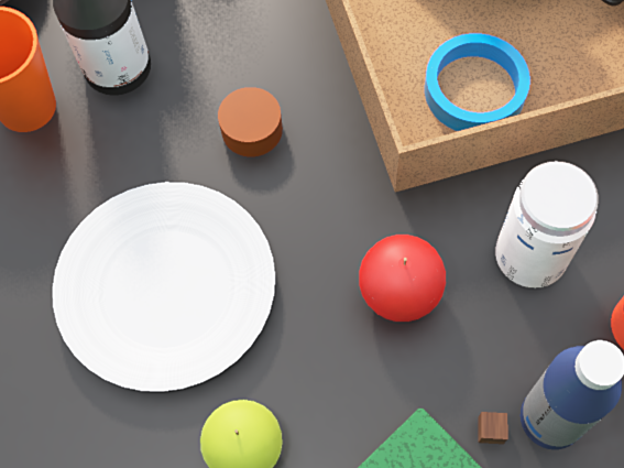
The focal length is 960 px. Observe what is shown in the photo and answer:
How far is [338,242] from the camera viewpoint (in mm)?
851

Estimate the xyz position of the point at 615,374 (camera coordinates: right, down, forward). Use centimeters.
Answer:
(20.0, 9.3, 62.7)

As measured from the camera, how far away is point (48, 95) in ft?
2.899

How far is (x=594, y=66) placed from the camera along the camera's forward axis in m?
0.910

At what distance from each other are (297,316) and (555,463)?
0.799ft

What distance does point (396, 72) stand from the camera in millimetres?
915

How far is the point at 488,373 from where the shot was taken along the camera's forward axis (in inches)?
31.52

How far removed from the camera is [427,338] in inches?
32.06

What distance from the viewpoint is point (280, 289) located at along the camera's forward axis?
0.836 meters

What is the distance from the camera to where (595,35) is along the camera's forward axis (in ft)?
3.031

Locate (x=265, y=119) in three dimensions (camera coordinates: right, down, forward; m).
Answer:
(-0.042, -0.103, 0.869)

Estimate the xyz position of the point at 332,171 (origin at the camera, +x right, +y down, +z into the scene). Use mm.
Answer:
(19, -57, 879)

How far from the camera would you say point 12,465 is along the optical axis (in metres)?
0.785
